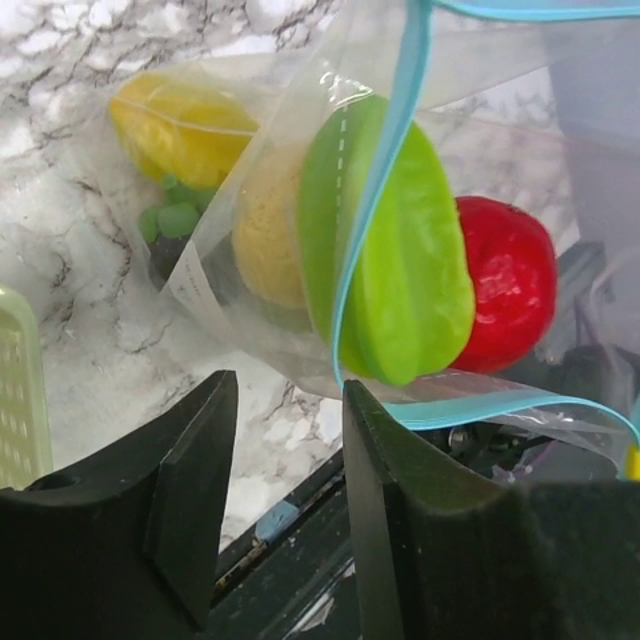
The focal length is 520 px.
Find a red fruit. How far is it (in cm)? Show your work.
Pixel: (510, 246)
Edge pixels: (502, 368), (507, 204)
Size in pixels = √((507 - 502)² + (368 - 204)²) = 164 px
Physical size ≈ 6.4 cm
Distance = focal length × physical size / size in pixels = 520 × 6.4 / 164 = 20.3 cm
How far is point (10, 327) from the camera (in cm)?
20.0
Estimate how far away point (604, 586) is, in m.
0.03
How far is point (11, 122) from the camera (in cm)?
26.1
